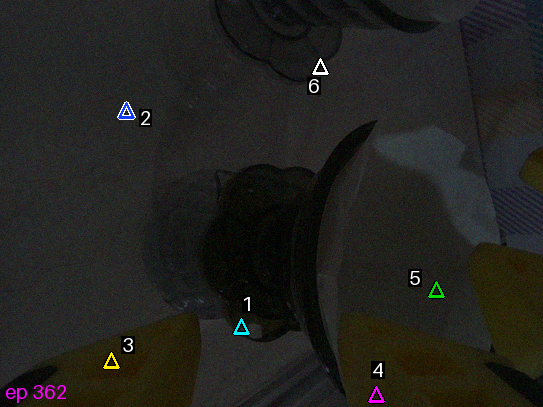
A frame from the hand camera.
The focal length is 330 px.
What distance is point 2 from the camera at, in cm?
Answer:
23.3
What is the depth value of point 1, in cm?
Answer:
16.5
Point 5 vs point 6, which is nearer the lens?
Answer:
point 5
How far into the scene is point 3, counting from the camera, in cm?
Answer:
7.0
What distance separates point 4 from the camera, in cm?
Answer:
6.4
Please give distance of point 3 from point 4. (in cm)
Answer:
5.4
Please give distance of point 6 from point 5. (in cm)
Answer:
14.6
